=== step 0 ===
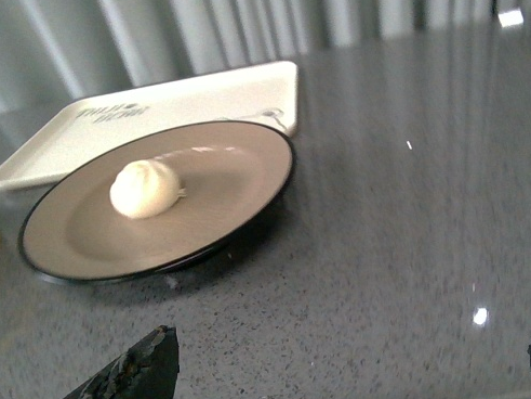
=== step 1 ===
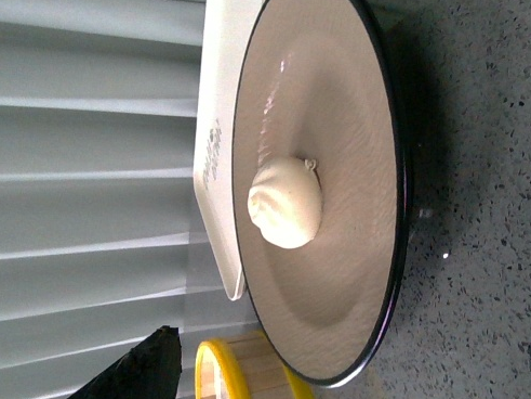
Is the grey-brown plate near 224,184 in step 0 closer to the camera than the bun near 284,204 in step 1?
no

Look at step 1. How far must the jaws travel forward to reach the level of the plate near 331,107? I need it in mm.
175 millimetres

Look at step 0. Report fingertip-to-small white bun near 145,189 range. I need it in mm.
292 millimetres

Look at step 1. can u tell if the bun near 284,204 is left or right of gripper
left

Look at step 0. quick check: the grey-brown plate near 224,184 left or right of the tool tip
left

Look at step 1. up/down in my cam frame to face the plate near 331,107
up

